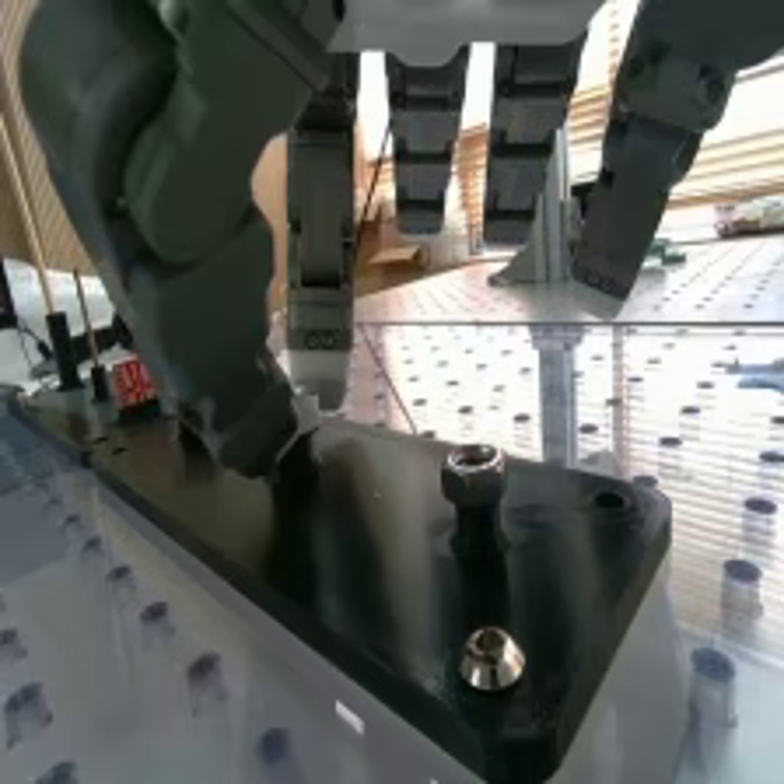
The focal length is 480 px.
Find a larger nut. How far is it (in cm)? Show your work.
Pixel: (470, 474)
Edges: (442, 476), (502, 476)
Span in pixels = 502 − 442 = 60 px
Actual span ≈ 1.2 cm
Depth = focal length × actual span ÷ span in pixels = 480 × 1.2 ÷ 60 = 9.6 cm
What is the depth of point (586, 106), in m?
2.35
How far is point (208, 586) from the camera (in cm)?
11.5
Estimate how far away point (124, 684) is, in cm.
9.1
